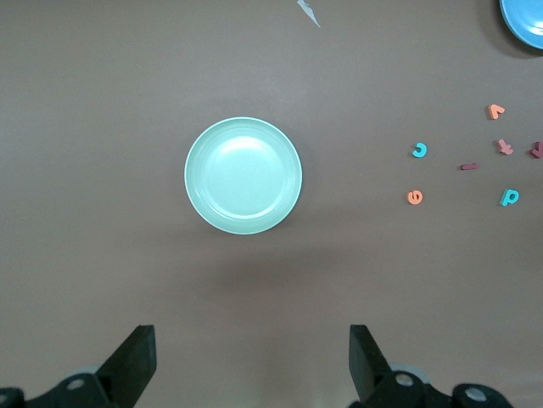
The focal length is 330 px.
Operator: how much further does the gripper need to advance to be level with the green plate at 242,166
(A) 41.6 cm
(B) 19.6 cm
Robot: (A)
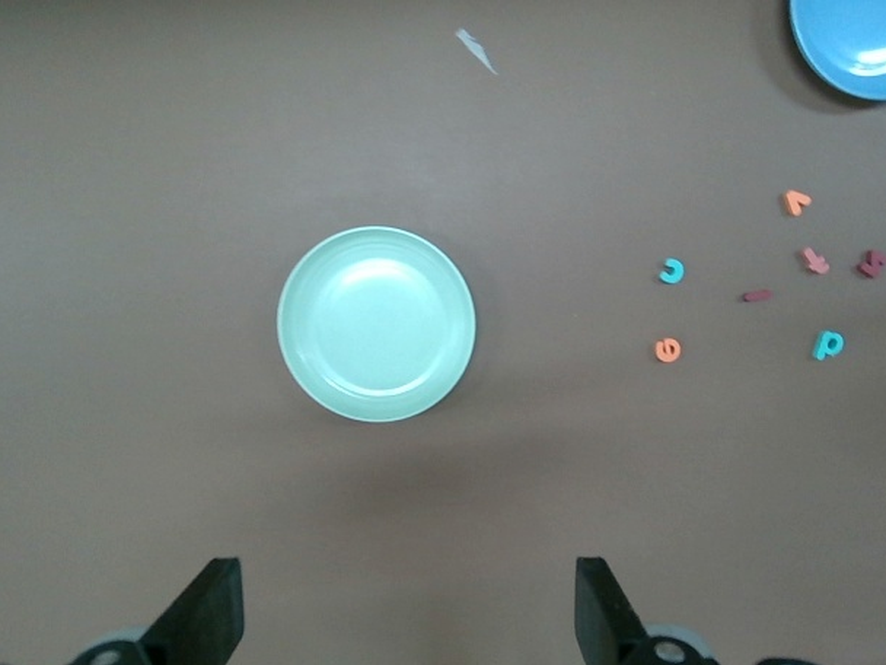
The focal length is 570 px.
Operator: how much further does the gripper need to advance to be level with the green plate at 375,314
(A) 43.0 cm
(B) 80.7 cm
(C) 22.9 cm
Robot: (A)
